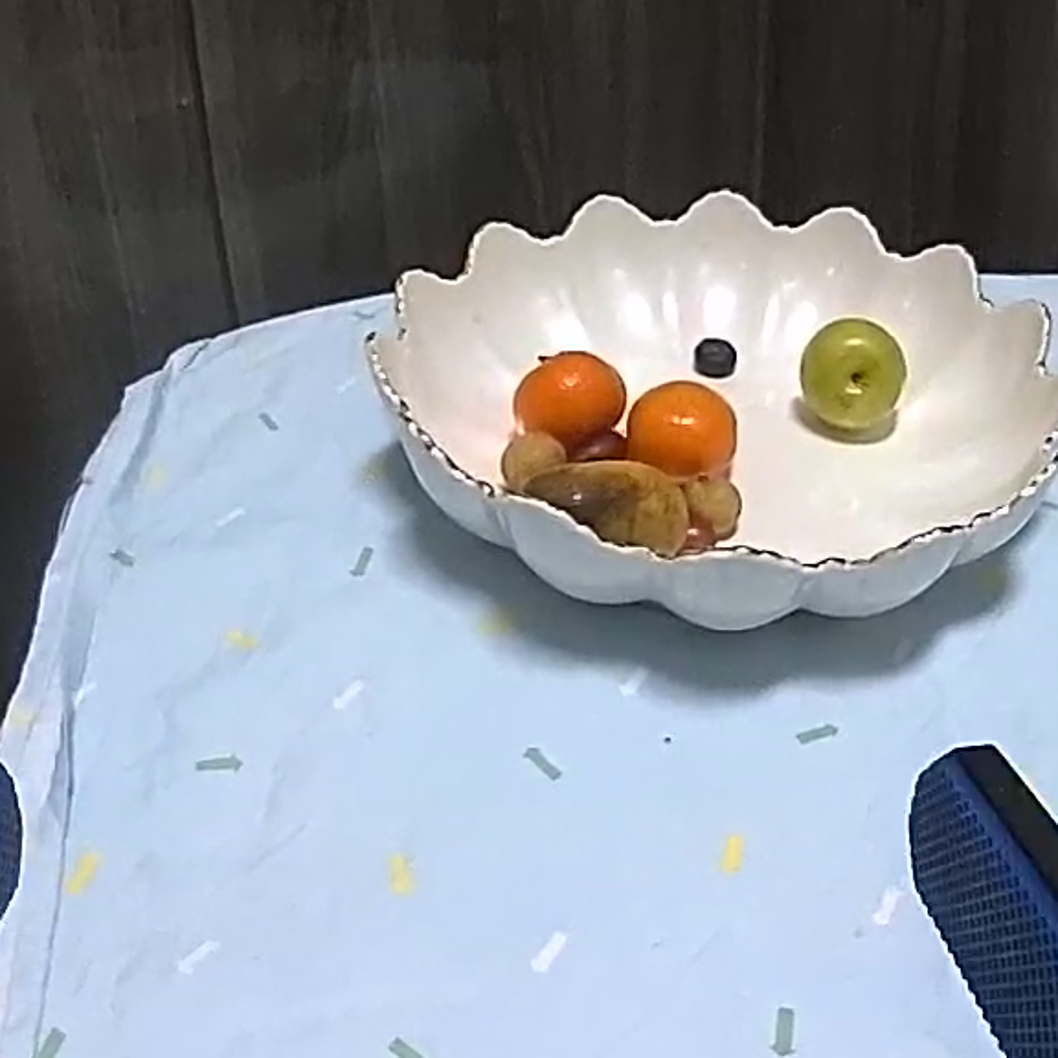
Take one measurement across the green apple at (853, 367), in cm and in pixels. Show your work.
True size ≈ 5.1 cm
Edge pixels: (834, 435), (867, 321)
Apparent size = √((867 - 834)² + (435 - 321)²) = 119 px
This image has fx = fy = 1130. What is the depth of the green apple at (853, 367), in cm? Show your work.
Distance = focal length × true size / apparent size = 1130 × 5.1 / 119 = 48.4 cm
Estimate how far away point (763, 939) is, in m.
0.281
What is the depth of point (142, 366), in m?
0.640
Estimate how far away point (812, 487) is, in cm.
44.9
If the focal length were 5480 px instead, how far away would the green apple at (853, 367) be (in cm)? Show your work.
Distance = focal length × true size / apparent size = 5480 × 5.1 / 119 = 234.9 cm
